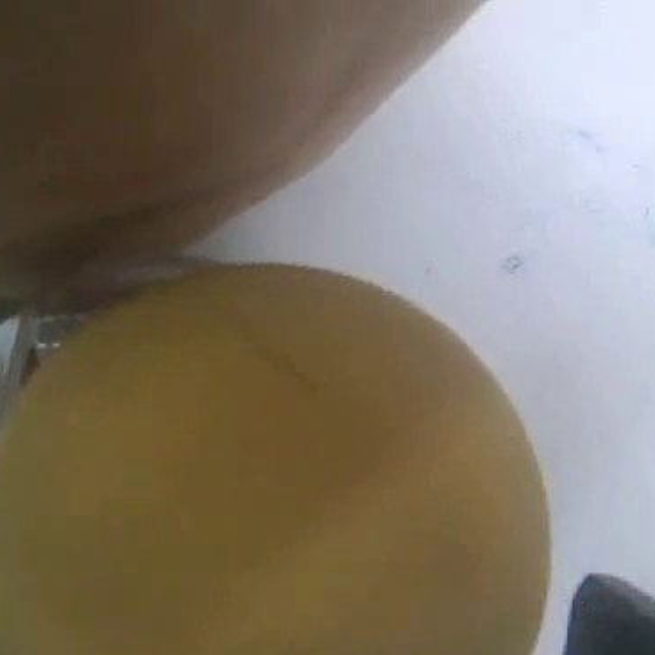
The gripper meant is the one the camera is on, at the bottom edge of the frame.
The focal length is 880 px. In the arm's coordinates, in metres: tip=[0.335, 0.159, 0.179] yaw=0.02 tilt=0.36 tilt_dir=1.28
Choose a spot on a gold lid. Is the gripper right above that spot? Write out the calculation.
Gold lid: pixel (256, 466)
Where the gripper would land: (223, 607)
Error right in the image ≈ 0.004 m
Error up in the image ≈ 0.020 m
Image right, in the arm's axes = (cos(yaw), sin(yaw)) = (cos(0.02), sin(0.02)) = (1.000, 0.020)
Image up, in the arm's axes = (-sin(yaw), cos(yaw)) = (-0.020, 1.000)
Move = error right × image right + error up × image up = 0.004 × (1.000, 0.020) + 0.020 × (-0.020, 1.000) = (0.004, 0.020) m
Target = tip + move = (0.335, 0.159) + (0.004, 0.020) = (0.339, 0.179) m
Length of the move = √(0.004² + 0.020²) = 0.02040 m
Lined up (within 0.02 m)? 0.02040 ≥ 0.02, so no
